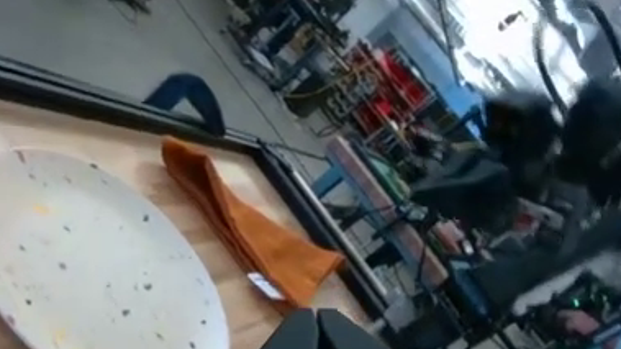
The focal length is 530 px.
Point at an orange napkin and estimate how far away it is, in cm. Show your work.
Location: (274, 253)
Endpoints: (175, 181), (317, 287)
Size in the image = √((317 - 175)² + (287 - 181)²) = 177 px
Physical size ≈ 19.5 cm
Distance from the camera = focal length × physical size / size in the image = 530 × 19.5 / 177 = 58.4 cm
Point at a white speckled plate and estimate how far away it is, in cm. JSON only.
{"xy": [87, 266], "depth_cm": 33.4}
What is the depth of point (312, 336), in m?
0.09
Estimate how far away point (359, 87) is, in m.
4.19
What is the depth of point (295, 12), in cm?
427.1
